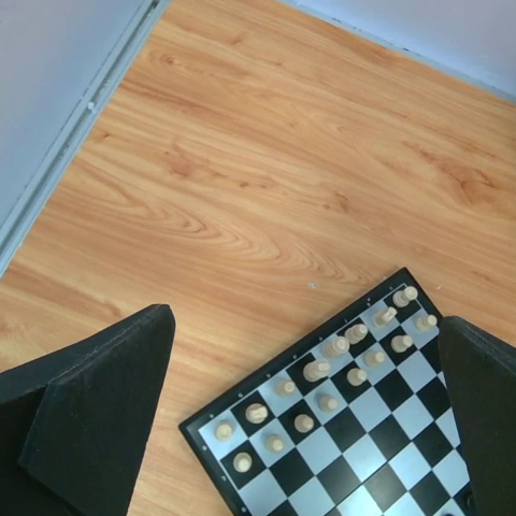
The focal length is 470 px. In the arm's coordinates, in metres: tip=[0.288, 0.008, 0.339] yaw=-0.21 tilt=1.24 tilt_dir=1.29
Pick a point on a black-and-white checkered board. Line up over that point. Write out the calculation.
Black-and-white checkered board: at (375, 464)
Spot straight below the gripper: (246, 396)
Error right in the image ≈ 0.126 m
Error up in the image ≈ -0.058 m
Image right, in the arm's axes = (cos(yaw), sin(yaw)) = (cos(-0.21), sin(-0.21)) = (0.978, -0.208)
Image up, in the arm's axes = (-sin(yaw), cos(yaw)) = (0.208, 0.978)
Move = error right * image right + error up * image up = 0.126 * (0.978, -0.208) + (-0.058) * (0.208, 0.978) = (0.111, -0.083) m
Goal = tip + move = (0.288, 0.008) + (0.111, -0.083) = (0.399, -0.075) m
Length of the move = sqrt(0.111^2 + (-0.083)^2) = 0.139 m
Lined up before the move (within 0.02 m)? 0.139 >= 0.02, so no
